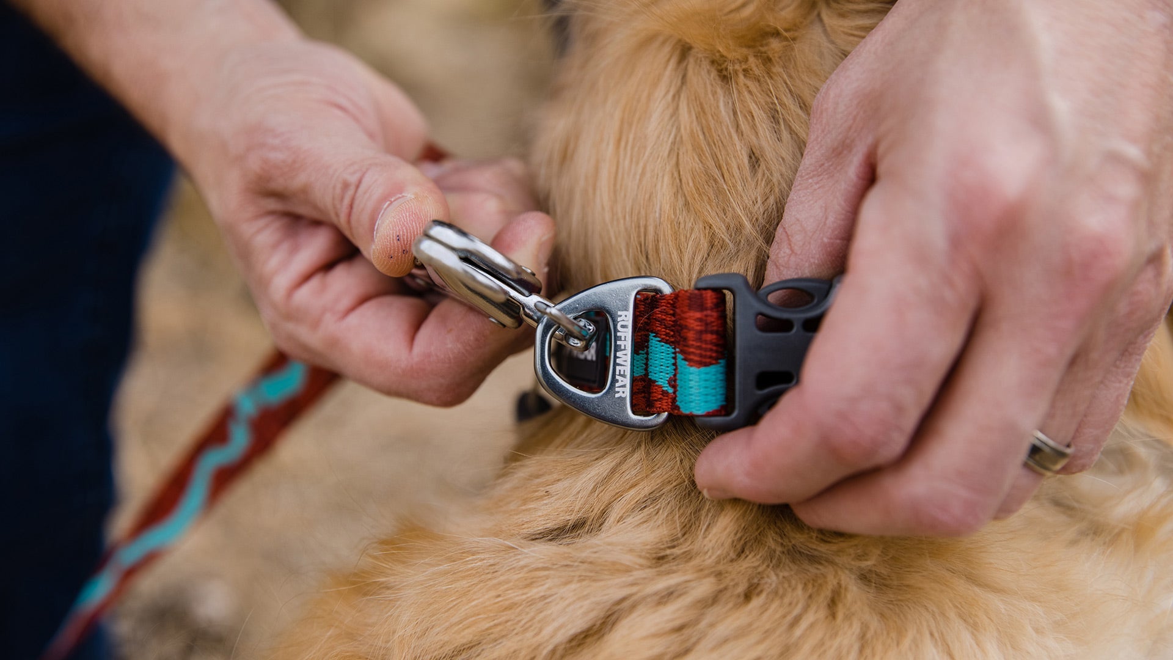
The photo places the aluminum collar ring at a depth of 21 cm.
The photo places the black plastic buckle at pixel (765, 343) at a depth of 19 cm.
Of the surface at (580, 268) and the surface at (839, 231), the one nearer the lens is the surface at (839, 231).
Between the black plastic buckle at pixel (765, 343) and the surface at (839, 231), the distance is 3 cm.
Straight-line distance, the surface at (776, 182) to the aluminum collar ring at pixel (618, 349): 6 cm.
